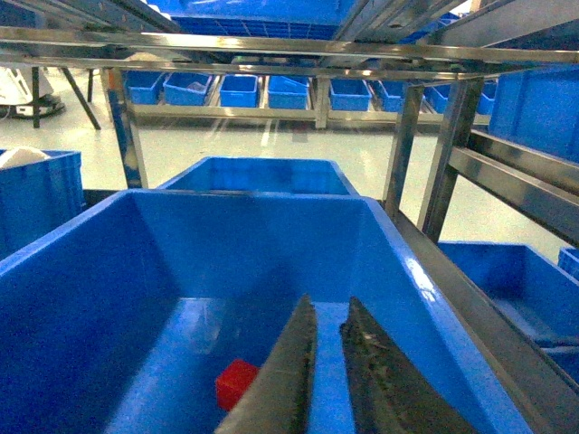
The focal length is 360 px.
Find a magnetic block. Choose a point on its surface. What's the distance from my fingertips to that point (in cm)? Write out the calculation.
Where the fingertips would meet: pixel (331, 308), depth: about 10.1 cm
Magnetic block: pixel (237, 382), depth: about 35.9 cm
Forward = object depth - fingertip depth = 35.9 - 10.1 = 25.8 cm
Right of the fingertips: about -7.0 cm
Down from the fingertips: about 13.3 cm
Distance = sqrt(forward^2 + right^2 + down^2) = sqrt(25.8^2 + (-7.0)^2 + 13.3^2) = 29.9 cm
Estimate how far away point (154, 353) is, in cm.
44.6
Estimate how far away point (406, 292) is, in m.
0.304
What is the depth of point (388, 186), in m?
0.915
